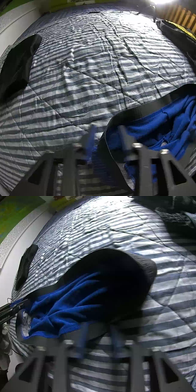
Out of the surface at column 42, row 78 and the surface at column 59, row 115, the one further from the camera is the surface at column 42, row 78.
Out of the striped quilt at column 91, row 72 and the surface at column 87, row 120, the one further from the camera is the striped quilt at column 91, row 72.
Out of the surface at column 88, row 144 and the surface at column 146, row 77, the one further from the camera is the surface at column 146, row 77.
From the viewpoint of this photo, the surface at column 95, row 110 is 17.0 cm away.
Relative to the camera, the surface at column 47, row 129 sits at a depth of 16.1 cm.
